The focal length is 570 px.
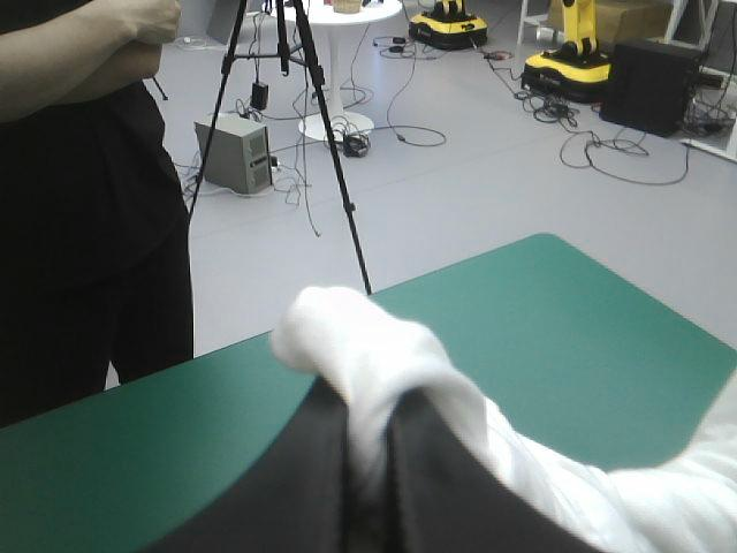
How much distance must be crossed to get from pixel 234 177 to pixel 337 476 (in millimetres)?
2577

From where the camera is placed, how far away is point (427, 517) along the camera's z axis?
0.212ft

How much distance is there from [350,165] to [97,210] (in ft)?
7.02

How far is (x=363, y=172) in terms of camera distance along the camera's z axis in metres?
2.79

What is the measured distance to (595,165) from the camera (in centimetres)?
284.5

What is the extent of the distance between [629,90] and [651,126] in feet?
0.77

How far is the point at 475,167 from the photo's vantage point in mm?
2836

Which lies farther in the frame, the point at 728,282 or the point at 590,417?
the point at 728,282

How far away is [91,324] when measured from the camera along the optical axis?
2.852 feet

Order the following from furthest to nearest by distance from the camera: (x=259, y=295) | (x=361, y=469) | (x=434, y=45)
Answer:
(x=434, y=45) > (x=259, y=295) > (x=361, y=469)

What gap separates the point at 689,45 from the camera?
156.60 inches

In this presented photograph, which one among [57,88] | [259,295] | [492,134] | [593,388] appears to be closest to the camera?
[57,88]

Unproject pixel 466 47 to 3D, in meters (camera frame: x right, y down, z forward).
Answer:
(0.786, -1.533, 4.374)

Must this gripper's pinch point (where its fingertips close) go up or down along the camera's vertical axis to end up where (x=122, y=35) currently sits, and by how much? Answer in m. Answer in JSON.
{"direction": "up", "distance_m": 0.270}

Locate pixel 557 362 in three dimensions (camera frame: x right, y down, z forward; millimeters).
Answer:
(276, 163, 816)

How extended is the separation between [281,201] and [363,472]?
2.51 metres

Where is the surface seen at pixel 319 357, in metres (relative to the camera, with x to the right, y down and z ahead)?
(-0.009, 0.021, 0.109)

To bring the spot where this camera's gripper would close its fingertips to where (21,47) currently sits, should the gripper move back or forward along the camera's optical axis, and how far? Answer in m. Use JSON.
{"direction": "forward", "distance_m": 0.464}

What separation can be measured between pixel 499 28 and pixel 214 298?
376.2 cm

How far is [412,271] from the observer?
2146 millimetres

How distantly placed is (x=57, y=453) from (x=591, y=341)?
2.417 feet

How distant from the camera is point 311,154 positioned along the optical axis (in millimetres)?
2931

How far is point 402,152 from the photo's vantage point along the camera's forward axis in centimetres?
297.0

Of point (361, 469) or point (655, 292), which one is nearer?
point (361, 469)

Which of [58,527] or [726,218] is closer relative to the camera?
[58,527]

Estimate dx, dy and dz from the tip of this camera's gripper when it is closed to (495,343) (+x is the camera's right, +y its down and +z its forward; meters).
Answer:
(0.194, 0.111, 0.729)

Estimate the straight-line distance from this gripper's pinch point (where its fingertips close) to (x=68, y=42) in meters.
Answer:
0.63
